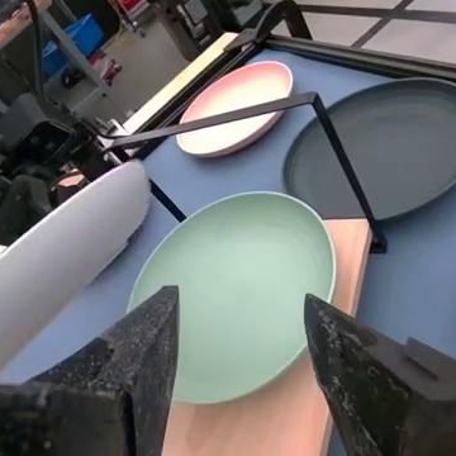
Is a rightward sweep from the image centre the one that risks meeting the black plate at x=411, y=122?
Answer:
yes
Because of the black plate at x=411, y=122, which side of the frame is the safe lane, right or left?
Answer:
left
